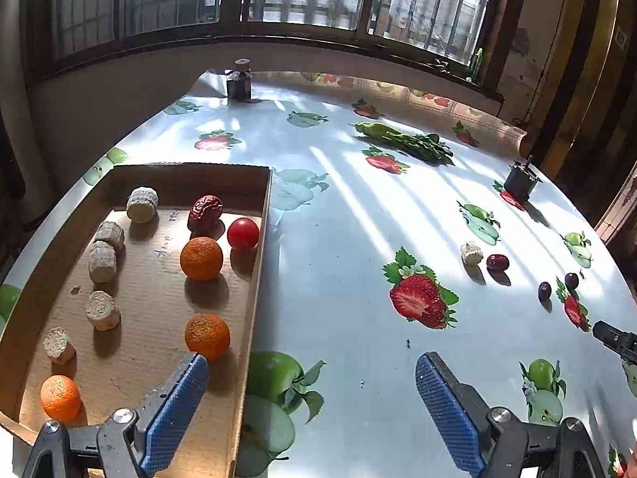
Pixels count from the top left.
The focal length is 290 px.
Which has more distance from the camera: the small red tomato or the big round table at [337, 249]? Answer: The big round table.
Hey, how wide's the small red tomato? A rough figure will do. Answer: ~3 centimetres.
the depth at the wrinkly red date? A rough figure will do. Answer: ~26 centimetres.
